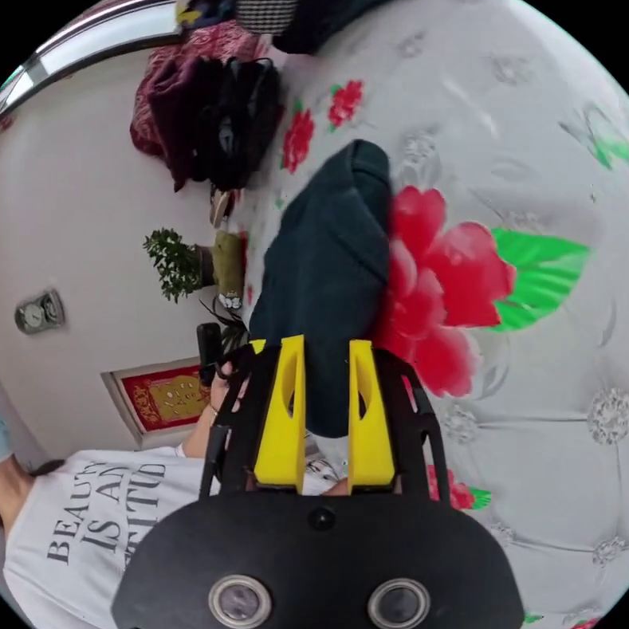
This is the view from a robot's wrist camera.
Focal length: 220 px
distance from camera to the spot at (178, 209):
62.8 in
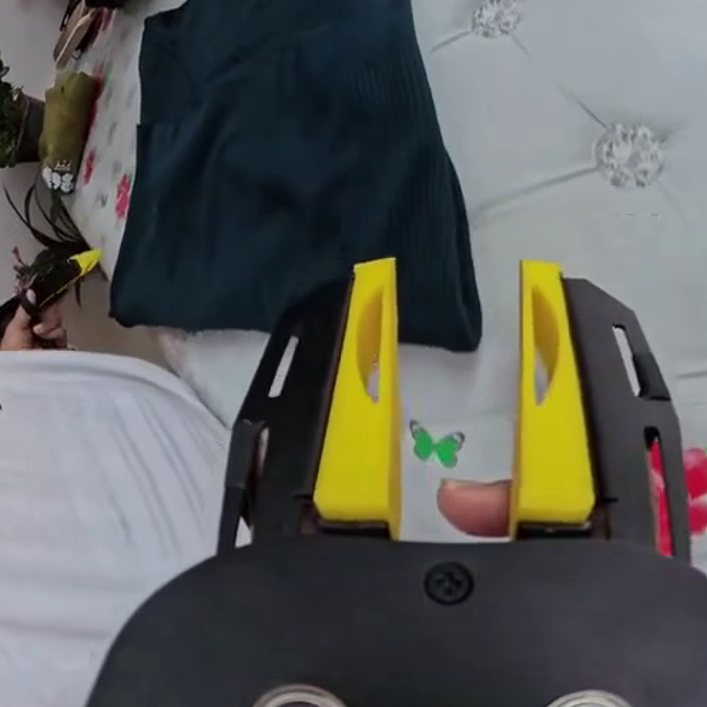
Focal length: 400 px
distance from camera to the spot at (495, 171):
9.8 in
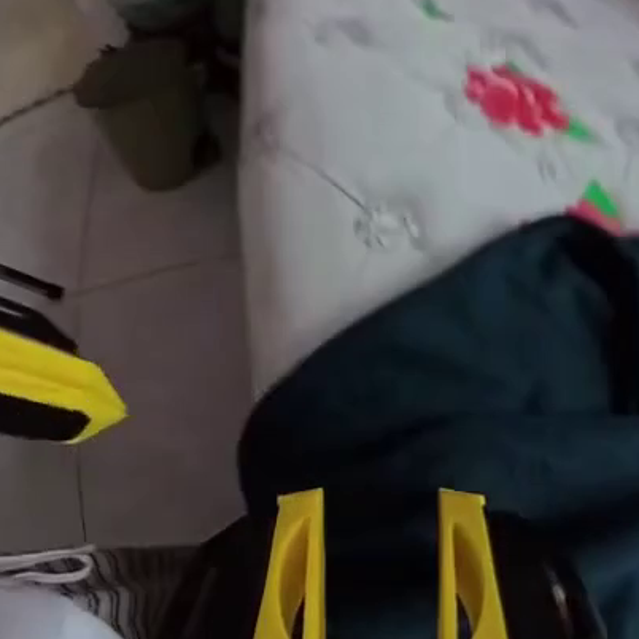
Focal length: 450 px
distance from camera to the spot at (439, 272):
12.3 in
